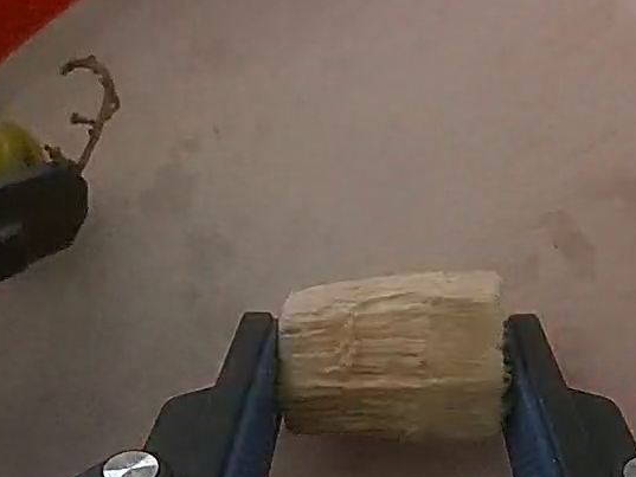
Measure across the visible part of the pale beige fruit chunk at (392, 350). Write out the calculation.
Real span ≈ 2.6 cm
Endpoints: (392, 276), (392, 438)
Apparent span = 438 - 276 = 162 px
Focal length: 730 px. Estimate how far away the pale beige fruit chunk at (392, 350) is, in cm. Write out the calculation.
Distance from the camera = focal length * real span / apparent span = 730 * 2.6 / 162 = 11.7 cm
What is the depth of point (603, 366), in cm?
12.4
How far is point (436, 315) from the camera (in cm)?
10.9
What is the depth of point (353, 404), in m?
0.107
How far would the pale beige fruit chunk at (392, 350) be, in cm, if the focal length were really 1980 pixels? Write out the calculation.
Distance from the camera = focal length * real span / apparent span = 1980 * 2.6 / 162 = 31.8 cm
